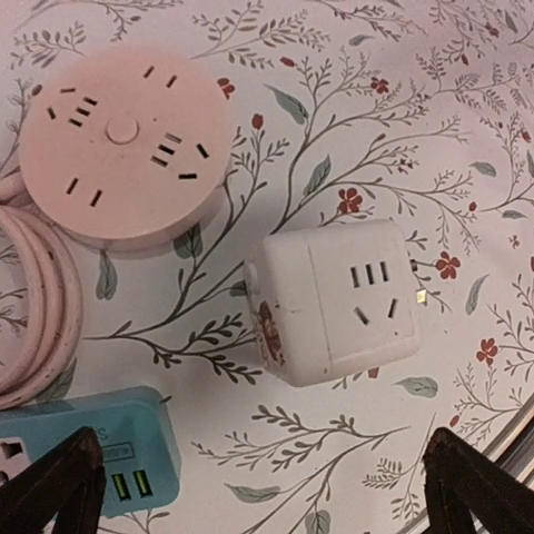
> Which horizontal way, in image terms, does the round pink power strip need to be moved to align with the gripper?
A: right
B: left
A
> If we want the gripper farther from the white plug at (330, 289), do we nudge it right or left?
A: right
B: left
B
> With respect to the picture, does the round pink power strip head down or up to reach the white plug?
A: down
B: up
A
